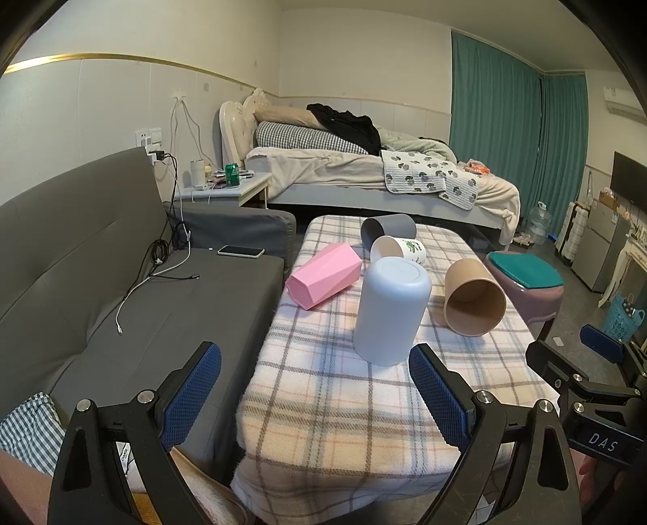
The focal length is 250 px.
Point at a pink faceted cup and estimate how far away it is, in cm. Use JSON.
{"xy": [324, 277], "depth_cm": 31.5}
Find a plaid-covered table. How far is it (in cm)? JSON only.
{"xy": [344, 412], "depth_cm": 20.6}
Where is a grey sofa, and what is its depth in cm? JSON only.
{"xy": [121, 291], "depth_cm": 61.0}
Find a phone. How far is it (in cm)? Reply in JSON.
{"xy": [241, 251], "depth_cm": 86.9}
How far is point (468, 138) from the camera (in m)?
2.312
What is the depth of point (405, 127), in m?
2.384
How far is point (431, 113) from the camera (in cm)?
223.7
